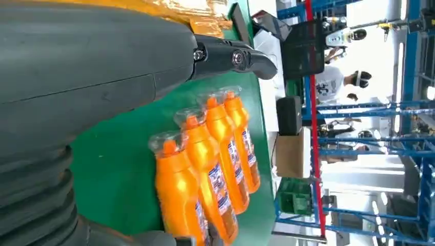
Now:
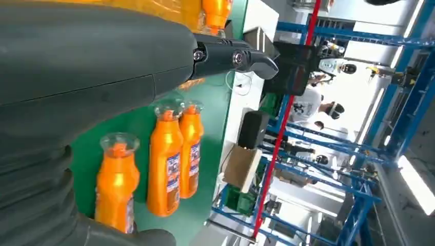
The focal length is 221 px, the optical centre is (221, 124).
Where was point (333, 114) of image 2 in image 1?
[361, 83]
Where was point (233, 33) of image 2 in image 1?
[243, 17]
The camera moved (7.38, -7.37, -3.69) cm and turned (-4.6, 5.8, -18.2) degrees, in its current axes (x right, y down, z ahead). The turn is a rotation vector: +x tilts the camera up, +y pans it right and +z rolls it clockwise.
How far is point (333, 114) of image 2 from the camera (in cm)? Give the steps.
In image 1: (361, 83)
Lens distortion: small
Without the rotation = (361, 83) rotated by (4.6, -5.8, 18.2) degrees = (341, 108)
Shift in x = 341 - 333 = 8 px, too small to triangulate
Depth ≈ 267.3 cm
